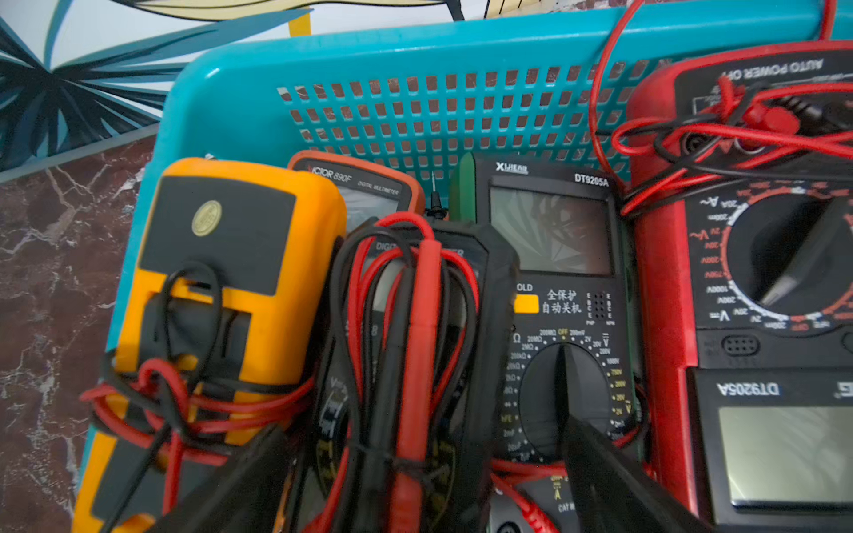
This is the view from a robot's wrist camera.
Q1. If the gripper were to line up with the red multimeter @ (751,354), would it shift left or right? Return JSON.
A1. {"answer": "right"}

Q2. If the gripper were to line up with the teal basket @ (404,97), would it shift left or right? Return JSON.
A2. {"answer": "left"}

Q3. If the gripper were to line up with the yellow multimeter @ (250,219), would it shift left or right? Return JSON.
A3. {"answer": "left"}

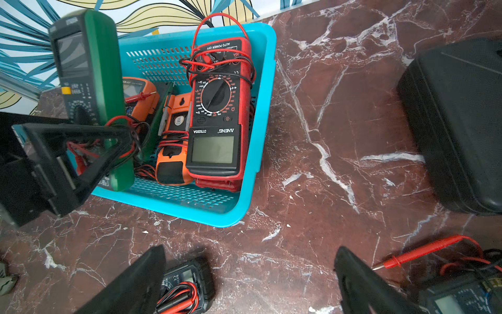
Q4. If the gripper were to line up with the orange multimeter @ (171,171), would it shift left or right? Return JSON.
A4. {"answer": "left"}

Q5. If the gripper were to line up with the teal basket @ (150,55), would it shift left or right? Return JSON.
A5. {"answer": "left"}

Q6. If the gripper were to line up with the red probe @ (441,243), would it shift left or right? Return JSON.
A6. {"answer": "right"}

